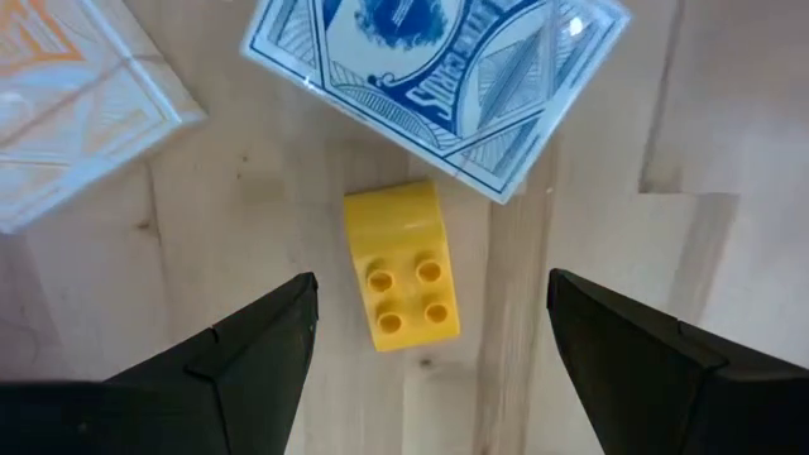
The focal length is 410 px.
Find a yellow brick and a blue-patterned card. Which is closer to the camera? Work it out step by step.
Yellow brick: at (403, 279), depth ~ 14.9 cm
Blue-patterned card: at (436, 77), depth ~ 12.6 cm
Comparison: 12.6 < 14.9
Answer: blue-patterned card
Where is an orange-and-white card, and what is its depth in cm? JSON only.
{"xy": [63, 89], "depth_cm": 12.3}
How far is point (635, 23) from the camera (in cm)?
14.4
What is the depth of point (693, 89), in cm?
15.4
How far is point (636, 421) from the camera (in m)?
0.073
